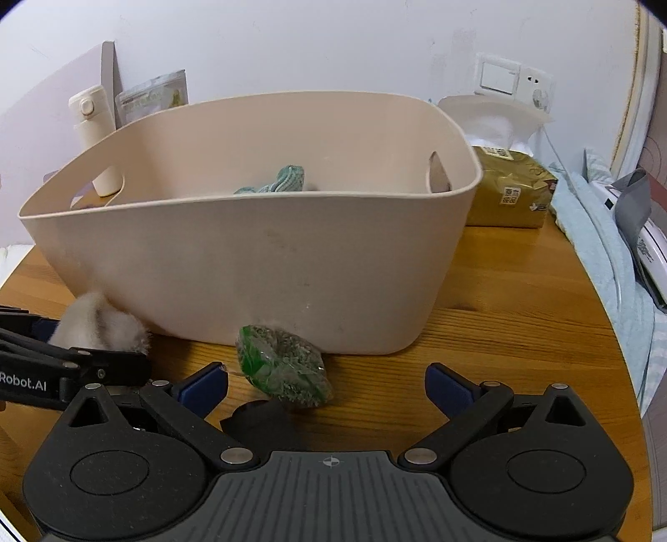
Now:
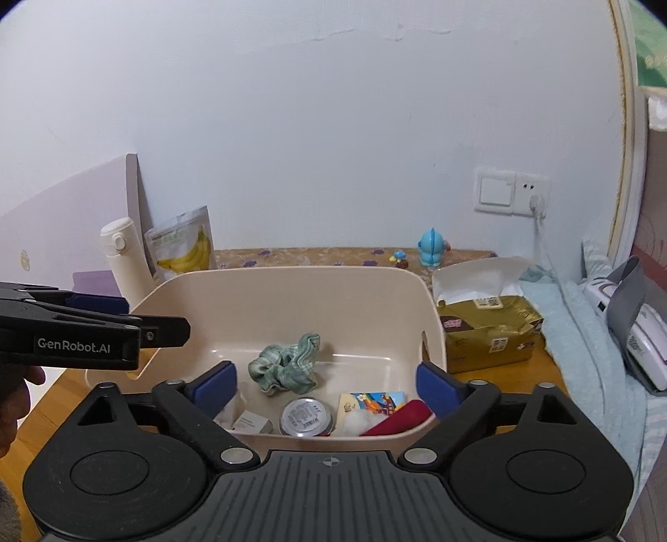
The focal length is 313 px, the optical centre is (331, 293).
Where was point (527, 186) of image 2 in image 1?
[532, 80]
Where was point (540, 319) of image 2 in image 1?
[554, 179]
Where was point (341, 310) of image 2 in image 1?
[329, 140]
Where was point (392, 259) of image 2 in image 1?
hidden
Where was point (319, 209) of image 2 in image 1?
[307, 79]
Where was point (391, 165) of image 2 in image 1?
[387, 38]
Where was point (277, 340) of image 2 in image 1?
[253, 181]
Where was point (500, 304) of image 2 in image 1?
[510, 157]
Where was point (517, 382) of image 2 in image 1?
[530, 246]
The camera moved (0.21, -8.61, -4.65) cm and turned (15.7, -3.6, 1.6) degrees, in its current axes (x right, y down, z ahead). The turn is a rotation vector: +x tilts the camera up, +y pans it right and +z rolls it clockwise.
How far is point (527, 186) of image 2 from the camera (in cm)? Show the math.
Same point in image 1: (532, 80)
Lens distortion: too large to triangulate
Depth ≈ 52.7 cm
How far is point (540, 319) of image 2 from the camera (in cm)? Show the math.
Same point in image 1: (554, 179)
Lens distortion: too large to triangulate
Depth ≈ 30.2 cm
